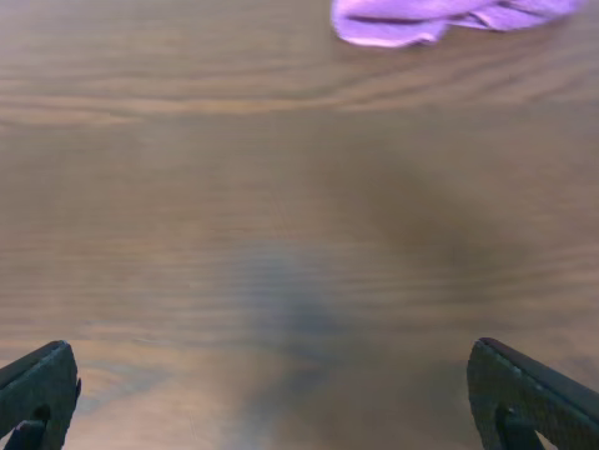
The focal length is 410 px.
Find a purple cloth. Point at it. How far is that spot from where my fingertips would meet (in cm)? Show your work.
Where the fingertips would meet: pixel (265, 372), depth ≈ 9.5 cm
Purple cloth: pixel (373, 23), depth ≈ 32.5 cm
Forward = object depth - fingertip depth = 32.5 - 9.5 = 23.0 cm
Right of the fingertips ≈ 8.7 cm
Down from the fingertips ≈ -19.6 cm
Straight-line distance = √(forward² + right² + down²) = √(23.0² + 8.7² + (-19.6)²) = 31.4 cm
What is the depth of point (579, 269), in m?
0.227
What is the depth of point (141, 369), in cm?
20.8
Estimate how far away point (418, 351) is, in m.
0.207
